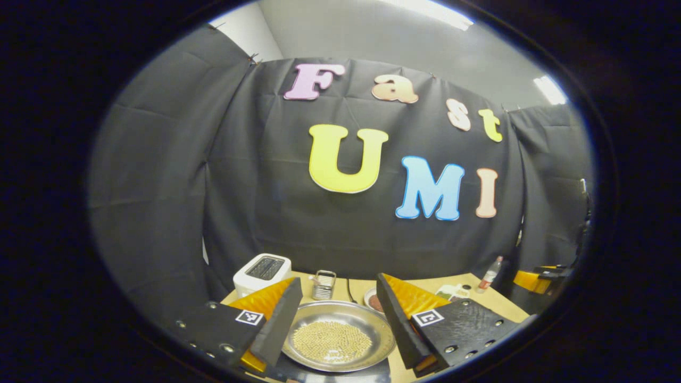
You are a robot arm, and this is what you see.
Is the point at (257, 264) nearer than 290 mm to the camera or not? No
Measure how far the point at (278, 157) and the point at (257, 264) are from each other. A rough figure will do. ~525 mm
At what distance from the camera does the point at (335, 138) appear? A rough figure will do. ~731 mm
